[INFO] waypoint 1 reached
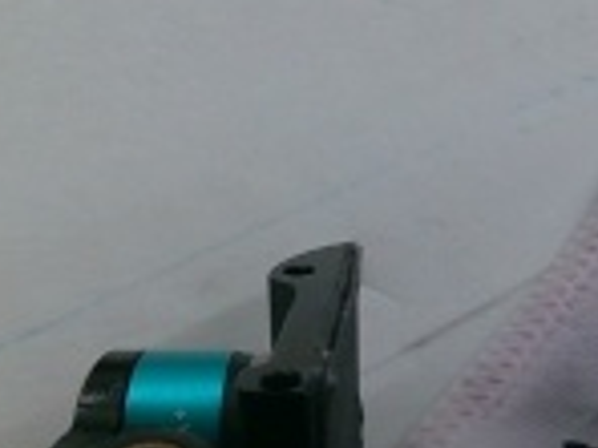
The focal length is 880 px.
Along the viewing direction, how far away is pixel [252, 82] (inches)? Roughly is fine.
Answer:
5 in
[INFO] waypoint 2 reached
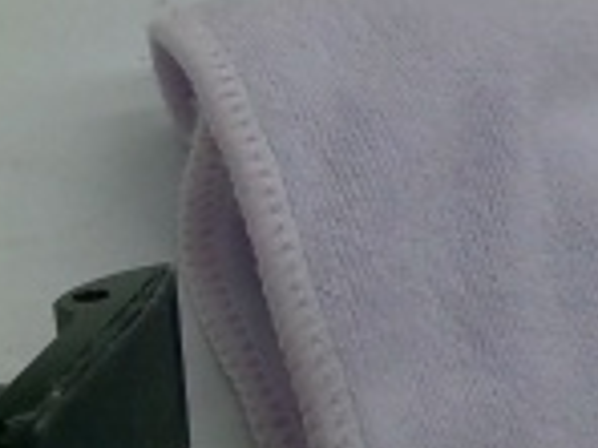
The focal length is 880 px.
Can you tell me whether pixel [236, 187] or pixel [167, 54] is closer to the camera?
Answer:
pixel [236, 187]
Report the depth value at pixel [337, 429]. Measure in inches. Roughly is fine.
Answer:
4 in
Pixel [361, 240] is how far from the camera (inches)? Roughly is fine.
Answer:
5 in
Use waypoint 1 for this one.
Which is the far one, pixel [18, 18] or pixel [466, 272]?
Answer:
pixel [18, 18]
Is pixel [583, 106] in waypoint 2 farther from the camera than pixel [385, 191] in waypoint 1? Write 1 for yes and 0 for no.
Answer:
1
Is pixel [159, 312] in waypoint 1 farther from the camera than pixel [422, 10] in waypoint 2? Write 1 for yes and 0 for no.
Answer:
0
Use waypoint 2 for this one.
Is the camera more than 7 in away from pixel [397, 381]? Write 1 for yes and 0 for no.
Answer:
0
